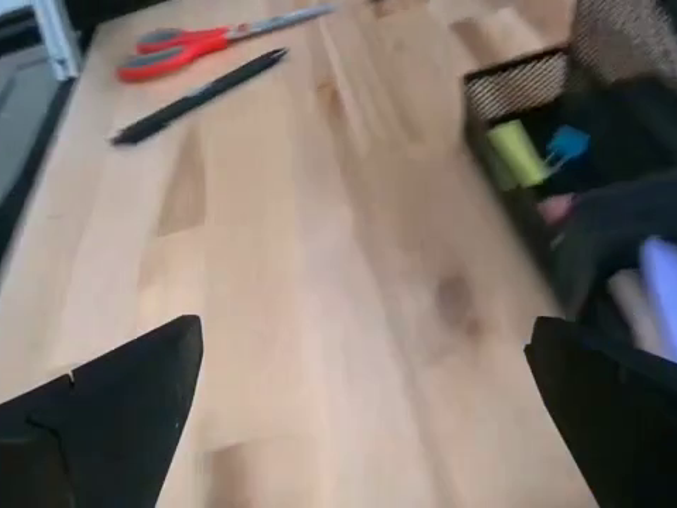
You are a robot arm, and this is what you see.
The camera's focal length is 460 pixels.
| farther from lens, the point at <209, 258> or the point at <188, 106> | point at <188, 106> |
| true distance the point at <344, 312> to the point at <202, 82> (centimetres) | 25.0 |
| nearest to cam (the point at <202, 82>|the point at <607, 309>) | point at <607, 309> |
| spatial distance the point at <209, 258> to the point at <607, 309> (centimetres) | 18.4 |
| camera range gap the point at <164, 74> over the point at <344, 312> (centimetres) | 17.8 |
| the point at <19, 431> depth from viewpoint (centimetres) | 5.5 |
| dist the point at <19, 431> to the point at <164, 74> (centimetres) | 38.6 |
